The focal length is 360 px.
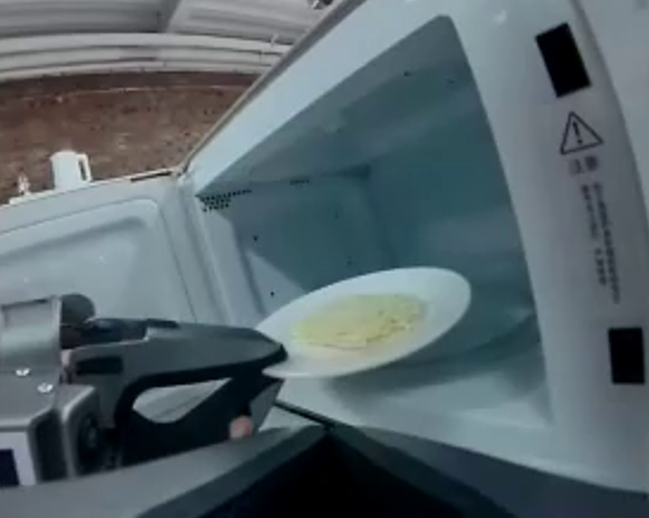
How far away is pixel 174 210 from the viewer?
30.3cm

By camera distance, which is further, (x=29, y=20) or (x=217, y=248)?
(x=29, y=20)

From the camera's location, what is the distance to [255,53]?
97.61 inches

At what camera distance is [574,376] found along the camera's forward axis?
0.339 ft

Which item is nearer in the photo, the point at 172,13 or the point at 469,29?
the point at 469,29

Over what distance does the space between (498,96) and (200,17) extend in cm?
296.5

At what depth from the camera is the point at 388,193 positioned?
1.453 ft

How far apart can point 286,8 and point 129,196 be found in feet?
9.695

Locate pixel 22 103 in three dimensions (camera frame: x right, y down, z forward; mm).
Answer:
(-1893, -962, 1743)

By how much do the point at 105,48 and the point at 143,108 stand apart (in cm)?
49.6

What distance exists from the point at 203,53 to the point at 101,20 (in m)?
0.761

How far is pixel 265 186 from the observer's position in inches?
14.09

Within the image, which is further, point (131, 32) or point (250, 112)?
point (131, 32)

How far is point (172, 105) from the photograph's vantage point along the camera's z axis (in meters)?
2.382

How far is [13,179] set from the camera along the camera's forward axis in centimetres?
170.8

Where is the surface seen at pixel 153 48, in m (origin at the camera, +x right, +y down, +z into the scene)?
(-1.134, -1.383, 2.028)

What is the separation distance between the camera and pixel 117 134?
2.126 meters
